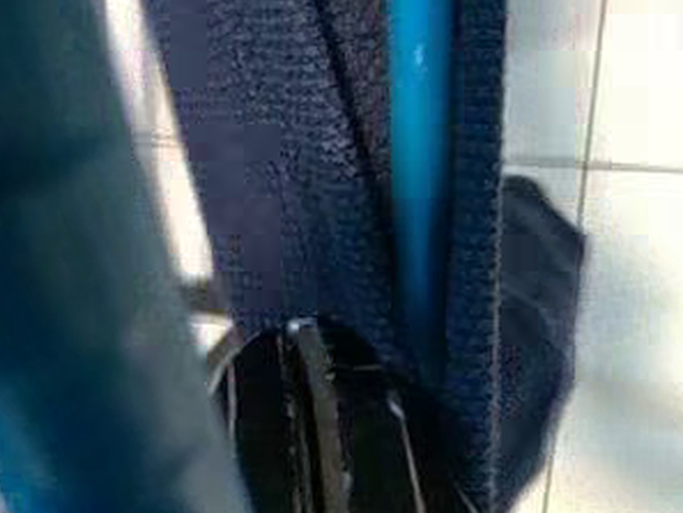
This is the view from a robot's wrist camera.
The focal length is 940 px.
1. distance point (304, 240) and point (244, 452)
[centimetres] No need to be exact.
3 centimetres
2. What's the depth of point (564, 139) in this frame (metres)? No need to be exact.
0.75 metres
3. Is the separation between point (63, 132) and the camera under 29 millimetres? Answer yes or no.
no
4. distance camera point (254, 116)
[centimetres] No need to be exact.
10 centimetres
